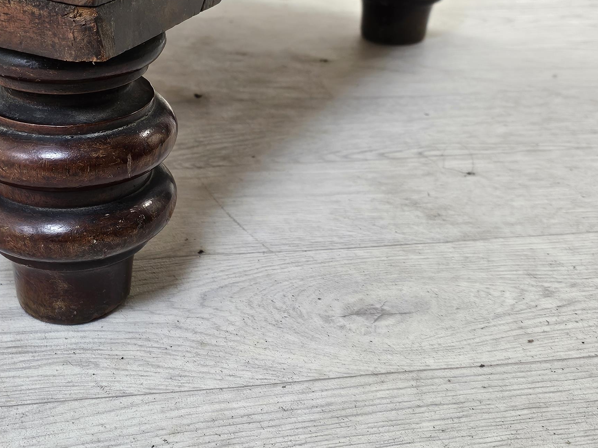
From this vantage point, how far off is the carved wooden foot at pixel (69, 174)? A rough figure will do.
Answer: 69 centimeters
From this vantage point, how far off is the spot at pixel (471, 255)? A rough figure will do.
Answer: 86 centimeters
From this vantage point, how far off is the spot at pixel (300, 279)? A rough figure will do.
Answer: 83 centimeters
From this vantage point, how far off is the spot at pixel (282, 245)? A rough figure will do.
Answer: 87 centimeters
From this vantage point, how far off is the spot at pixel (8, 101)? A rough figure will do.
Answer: 72 centimeters
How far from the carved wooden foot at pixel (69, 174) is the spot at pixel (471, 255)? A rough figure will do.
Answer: 30 centimeters
